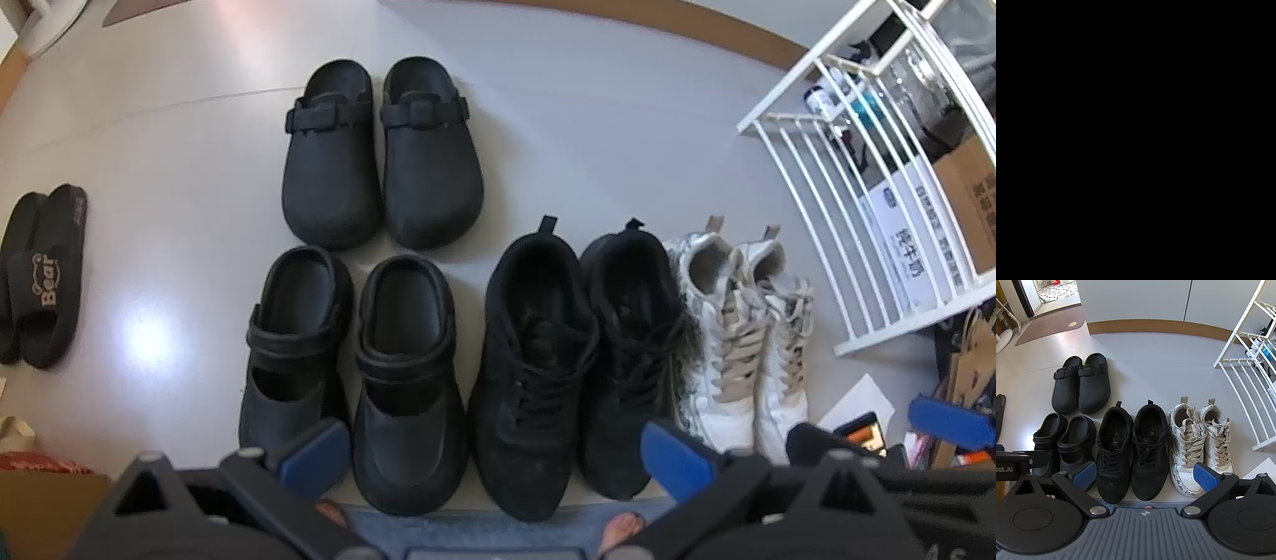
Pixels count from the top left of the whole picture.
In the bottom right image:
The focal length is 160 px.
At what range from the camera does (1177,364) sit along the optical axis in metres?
0.65

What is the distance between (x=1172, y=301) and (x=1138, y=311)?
0.16 meters

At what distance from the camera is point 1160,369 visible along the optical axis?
63.8cm

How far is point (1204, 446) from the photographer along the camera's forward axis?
0.43 meters

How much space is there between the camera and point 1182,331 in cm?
72.0

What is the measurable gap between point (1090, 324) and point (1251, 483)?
877 mm

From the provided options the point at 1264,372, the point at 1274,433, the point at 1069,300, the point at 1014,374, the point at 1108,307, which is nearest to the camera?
the point at 1264,372

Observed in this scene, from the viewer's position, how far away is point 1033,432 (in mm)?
555

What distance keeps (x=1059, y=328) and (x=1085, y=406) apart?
0.72 metres

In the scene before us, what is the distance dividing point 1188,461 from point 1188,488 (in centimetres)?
8.0

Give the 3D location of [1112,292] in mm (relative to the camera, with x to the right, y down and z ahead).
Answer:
(-115, -557, 526)

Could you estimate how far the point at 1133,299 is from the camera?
562 millimetres

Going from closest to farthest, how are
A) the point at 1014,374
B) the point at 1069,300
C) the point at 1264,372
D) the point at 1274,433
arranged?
the point at 1264,372
the point at 1274,433
the point at 1014,374
the point at 1069,300

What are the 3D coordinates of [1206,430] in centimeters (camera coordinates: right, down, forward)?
(19.9, 2.8, 41.8)

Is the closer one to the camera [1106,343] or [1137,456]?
[1137,456]

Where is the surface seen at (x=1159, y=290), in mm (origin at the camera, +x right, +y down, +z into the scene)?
(89, -556, 511)

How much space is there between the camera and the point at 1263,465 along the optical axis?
0.45 meters

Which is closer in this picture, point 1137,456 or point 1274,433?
point 1137,456

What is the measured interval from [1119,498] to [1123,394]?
1.190ft

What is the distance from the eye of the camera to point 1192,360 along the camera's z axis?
0.66 metres

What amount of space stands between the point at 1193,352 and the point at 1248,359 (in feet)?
0.96

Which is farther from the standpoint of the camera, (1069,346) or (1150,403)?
(1069,346)

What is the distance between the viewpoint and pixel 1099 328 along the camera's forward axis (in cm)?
72.3
